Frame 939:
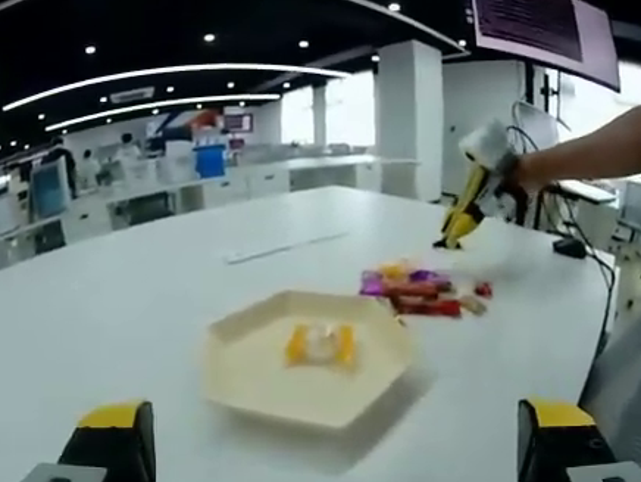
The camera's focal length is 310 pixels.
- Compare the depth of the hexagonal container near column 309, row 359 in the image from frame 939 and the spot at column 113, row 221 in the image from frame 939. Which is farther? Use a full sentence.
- The spot at column 113, row 221 in the image from frame 939 is farther.
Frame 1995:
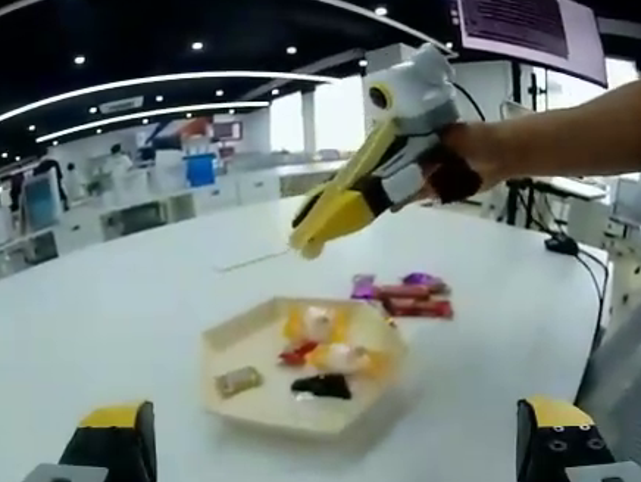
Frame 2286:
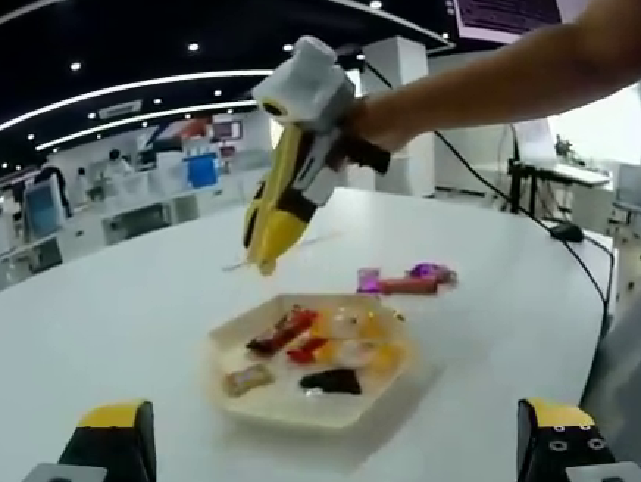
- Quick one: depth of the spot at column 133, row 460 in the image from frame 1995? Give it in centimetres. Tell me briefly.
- About 5.8 cm from the camera.
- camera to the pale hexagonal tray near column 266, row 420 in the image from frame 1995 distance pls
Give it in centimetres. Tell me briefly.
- Its depth is about 21.2 cm.
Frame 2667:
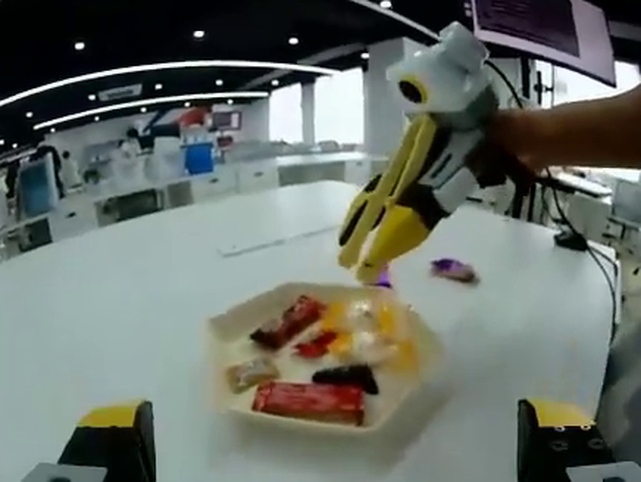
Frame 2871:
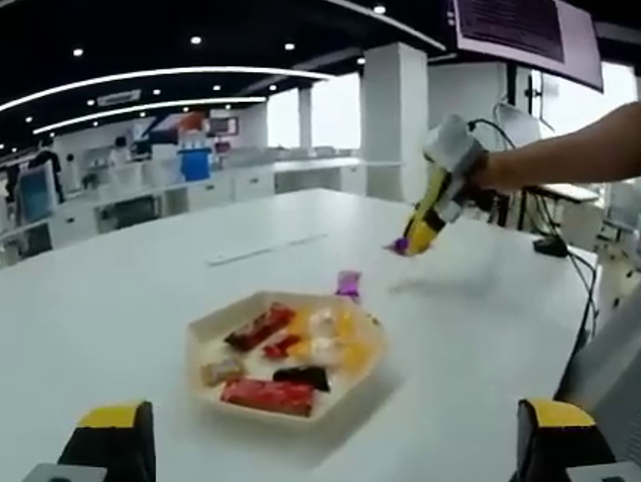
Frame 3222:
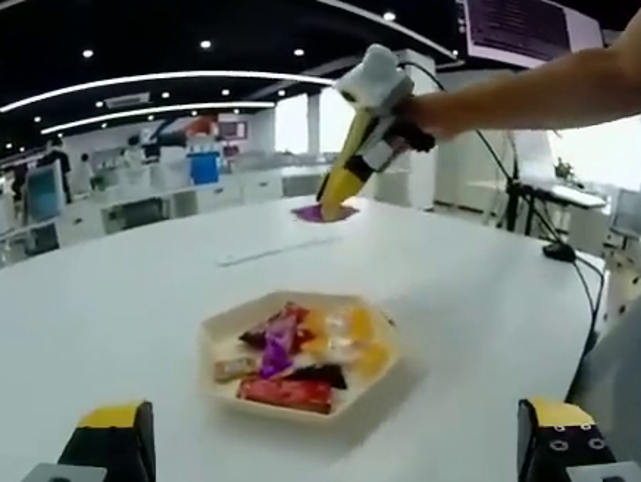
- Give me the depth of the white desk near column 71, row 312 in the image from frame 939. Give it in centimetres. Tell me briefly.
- Looks like 40.7 cm.
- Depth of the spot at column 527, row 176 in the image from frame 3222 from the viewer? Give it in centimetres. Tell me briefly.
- Around 86.6 cm.
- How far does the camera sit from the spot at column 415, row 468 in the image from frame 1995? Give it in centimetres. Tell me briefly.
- Around 17.5 cm.
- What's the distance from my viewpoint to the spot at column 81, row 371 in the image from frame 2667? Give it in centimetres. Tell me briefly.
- About 23.9 cm from the camera.
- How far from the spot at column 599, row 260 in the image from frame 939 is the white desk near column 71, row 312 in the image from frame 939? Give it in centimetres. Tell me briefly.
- Estimated: 111.0 cm.
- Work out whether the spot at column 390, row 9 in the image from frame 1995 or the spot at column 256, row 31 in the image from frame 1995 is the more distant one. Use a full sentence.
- The spot at column 256, row 31 in the image from frame 1995 is the more distant one.
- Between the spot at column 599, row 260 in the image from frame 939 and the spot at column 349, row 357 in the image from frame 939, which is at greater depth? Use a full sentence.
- It's the spot at column 599, row 260 in the image from frame 939.
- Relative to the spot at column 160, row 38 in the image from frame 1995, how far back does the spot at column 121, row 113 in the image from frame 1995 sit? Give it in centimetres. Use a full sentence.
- The spot at column 121, row 113 in the image from frame 1995 sits 201.1 cm further back.
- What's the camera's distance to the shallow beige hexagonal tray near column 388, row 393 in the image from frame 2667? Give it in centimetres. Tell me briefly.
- That's 22.2 cm.
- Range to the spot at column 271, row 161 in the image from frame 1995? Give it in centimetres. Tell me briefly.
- Approximately 444.3 cm.
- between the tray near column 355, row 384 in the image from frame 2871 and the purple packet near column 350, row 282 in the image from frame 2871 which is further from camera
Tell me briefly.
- The more distant is the purple packet.
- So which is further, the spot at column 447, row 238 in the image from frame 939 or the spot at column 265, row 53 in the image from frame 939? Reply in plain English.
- The spot at column 265, row 53 in the image from frame 939, I'd say.
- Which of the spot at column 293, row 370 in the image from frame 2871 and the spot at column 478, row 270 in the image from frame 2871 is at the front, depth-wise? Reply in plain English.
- Closer: the spot at column 293, row 370 in the image from frame 2871
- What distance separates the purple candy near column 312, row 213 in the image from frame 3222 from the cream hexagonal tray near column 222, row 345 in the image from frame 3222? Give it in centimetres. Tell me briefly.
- Close to 18.4 cm.
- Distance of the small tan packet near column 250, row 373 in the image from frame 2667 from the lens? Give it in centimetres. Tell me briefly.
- I'd estimate 24.3 cm.
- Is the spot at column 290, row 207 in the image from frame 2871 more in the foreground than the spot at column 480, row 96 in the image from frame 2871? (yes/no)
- Yes.
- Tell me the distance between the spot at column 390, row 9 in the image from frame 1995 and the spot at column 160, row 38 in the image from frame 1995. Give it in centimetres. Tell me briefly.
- That's roughly 298.4 cm.
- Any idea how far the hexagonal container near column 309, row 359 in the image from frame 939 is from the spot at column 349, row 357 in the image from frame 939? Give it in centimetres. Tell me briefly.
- ~4.1 cm
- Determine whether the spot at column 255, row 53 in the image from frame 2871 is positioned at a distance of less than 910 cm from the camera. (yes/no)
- Yes.
